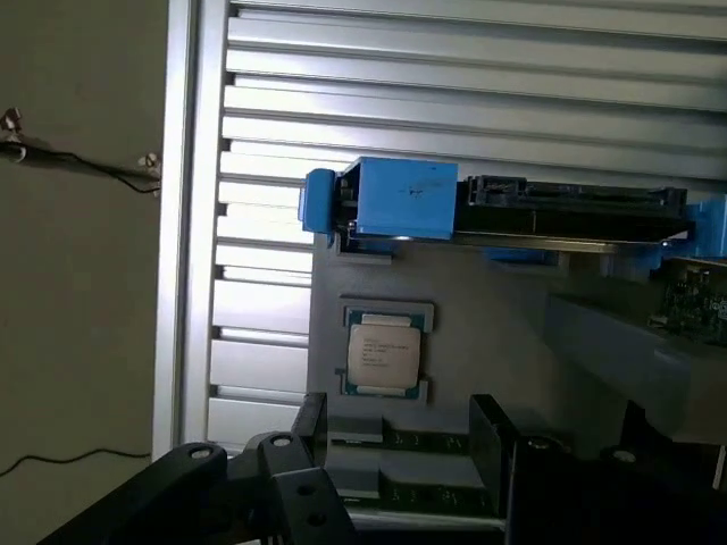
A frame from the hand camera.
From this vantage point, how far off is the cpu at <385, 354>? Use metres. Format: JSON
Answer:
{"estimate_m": 0.260}
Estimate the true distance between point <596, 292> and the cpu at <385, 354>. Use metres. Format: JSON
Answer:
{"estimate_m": 0.132}
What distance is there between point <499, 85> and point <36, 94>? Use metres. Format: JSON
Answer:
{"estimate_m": 1.233}
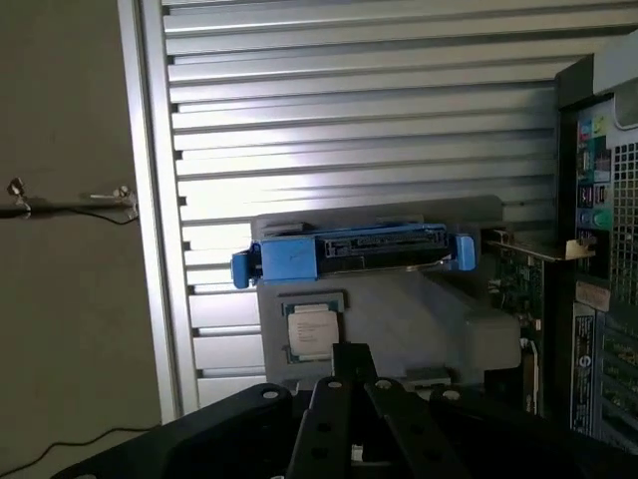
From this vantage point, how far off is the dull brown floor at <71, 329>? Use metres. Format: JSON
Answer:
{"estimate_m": 1.188}
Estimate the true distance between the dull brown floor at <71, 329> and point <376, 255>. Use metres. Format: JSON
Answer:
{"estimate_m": 1.297}
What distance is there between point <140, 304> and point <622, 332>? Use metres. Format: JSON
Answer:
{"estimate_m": 1.167}
